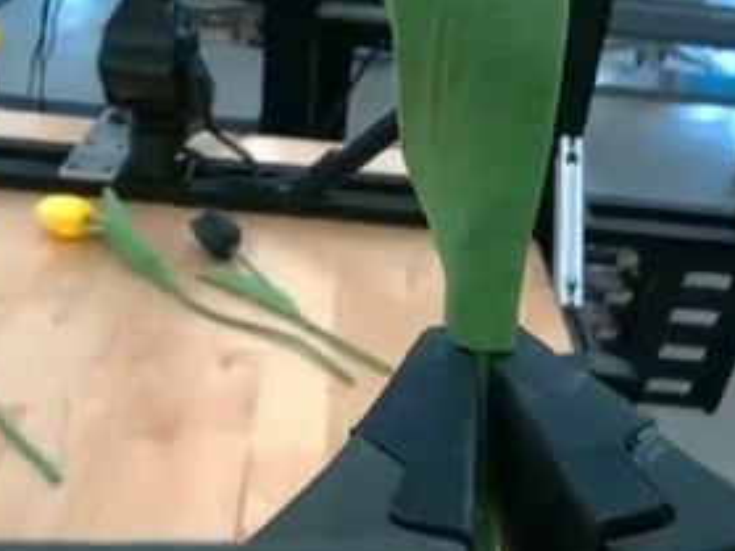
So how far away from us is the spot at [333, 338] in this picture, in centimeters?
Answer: 64
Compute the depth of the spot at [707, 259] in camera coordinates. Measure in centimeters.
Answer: 82
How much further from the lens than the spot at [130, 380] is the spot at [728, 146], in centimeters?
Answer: 277
